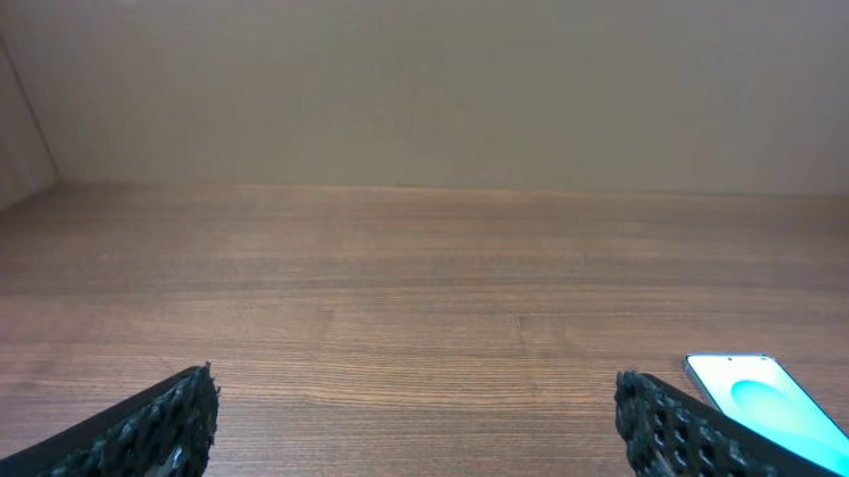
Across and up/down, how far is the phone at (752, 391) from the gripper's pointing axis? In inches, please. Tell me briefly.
Move 9.2 inches to the right and 6.3 inches down.

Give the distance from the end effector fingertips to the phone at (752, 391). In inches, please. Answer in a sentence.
The distance separating the phone at (752, 391) from the fingertips is 12.7 inches.

